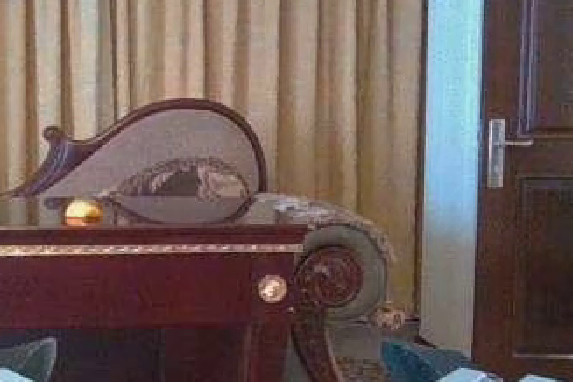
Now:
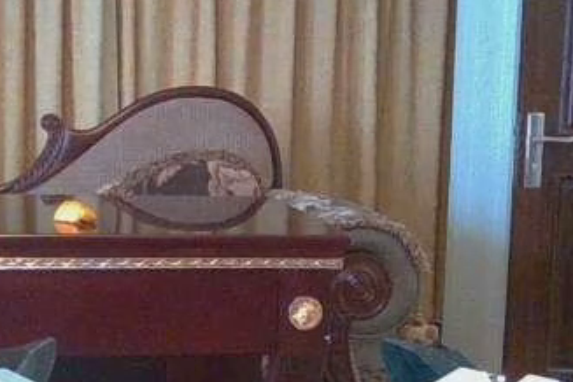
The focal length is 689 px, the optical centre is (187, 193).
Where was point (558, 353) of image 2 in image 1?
[521, 340]
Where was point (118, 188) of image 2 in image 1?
[115, 193]
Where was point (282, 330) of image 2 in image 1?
[254, 304]
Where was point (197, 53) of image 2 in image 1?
[187, 67]
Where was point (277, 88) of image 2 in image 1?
[263, 99]
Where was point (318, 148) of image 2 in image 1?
[302, 154]
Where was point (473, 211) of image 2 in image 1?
[445, 211]
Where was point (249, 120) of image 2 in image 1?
[236, 129]
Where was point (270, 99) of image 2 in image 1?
[256, 109]
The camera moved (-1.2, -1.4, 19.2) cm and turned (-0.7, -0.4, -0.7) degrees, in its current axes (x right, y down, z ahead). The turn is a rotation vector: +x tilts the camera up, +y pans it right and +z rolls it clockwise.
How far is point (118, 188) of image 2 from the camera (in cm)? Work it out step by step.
Match in image 1: (115, 193)
Lens distortion: small
With the camera's turn undone = (115, 193) rotated by (0.7, 0.4, 0.7) degrees = (120, 184)
Disparity in y = 184 - 188 = -4 px, too small to triangulate
Depth ≈ 218.9 cm
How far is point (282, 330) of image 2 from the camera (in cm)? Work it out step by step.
Match in image 1: (254, 304)
Lens distortion: small
With the camera's turn undone = (254, 304) rotated by (0.7, 0.4, 0.7) degrees = (257, 296)
Disparity in y = 296 - 330 = -34 px
Pixels from centre = 296 - 193 = 103 px
Depth = (focal length * move down - pixels from centre * move ahead) / disparity = (689 * (-1.4) - 103 * 19.2) / (-34) = (-964.6 - 1977.6) / (-34) = -2942.2 / (-34) = 86.5 cm
